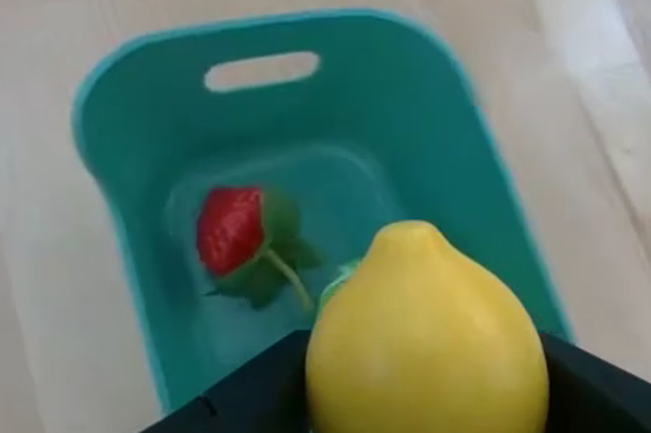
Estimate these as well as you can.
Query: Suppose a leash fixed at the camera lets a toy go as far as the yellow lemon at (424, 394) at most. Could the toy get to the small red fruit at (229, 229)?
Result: no
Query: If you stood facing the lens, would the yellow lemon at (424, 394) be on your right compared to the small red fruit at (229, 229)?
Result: no
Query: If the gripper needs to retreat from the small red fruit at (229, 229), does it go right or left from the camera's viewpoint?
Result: right
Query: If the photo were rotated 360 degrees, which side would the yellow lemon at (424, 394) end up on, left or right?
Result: right
